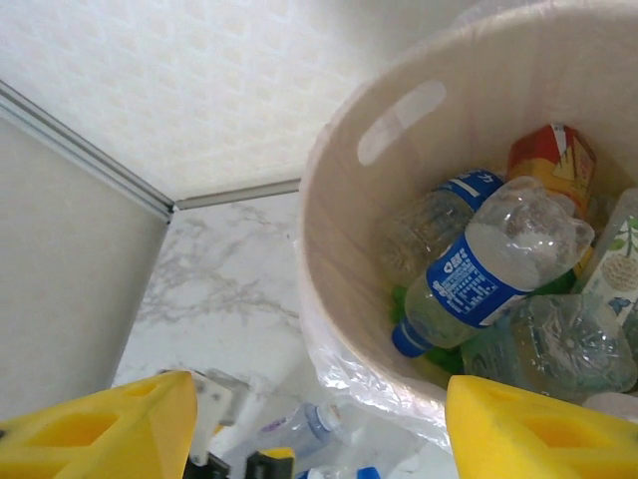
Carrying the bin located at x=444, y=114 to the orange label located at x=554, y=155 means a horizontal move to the right in the frame.
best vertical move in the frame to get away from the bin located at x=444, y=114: down
